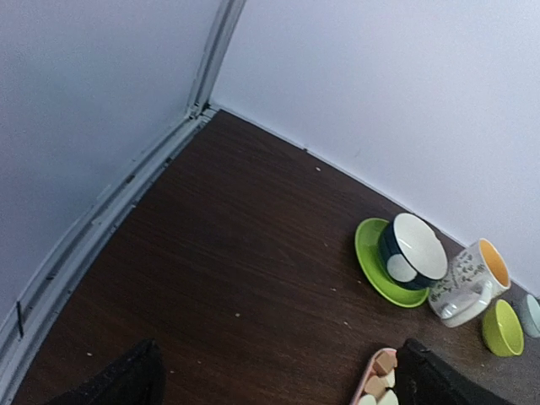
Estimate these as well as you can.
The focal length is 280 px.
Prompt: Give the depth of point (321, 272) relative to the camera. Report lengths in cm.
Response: 34.1

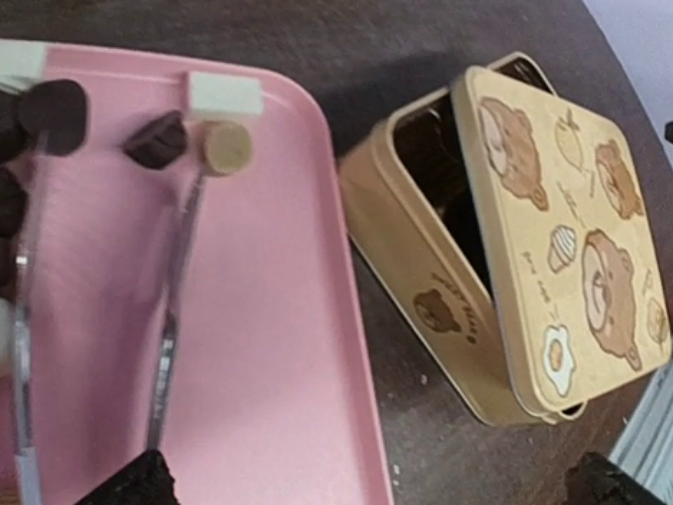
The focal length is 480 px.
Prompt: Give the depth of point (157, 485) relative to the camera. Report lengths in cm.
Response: 9.0

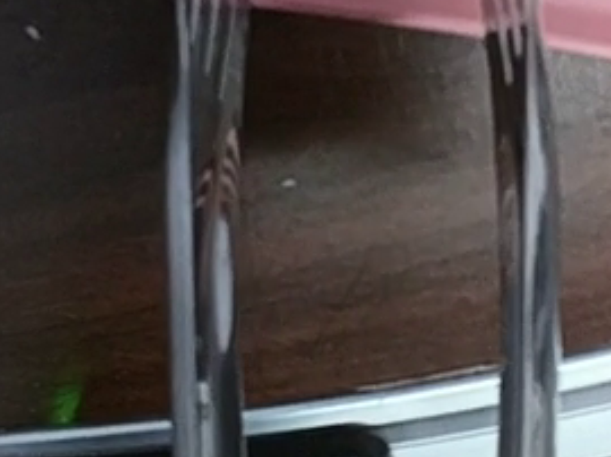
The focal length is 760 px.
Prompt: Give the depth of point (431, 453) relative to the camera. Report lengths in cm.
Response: 19.4

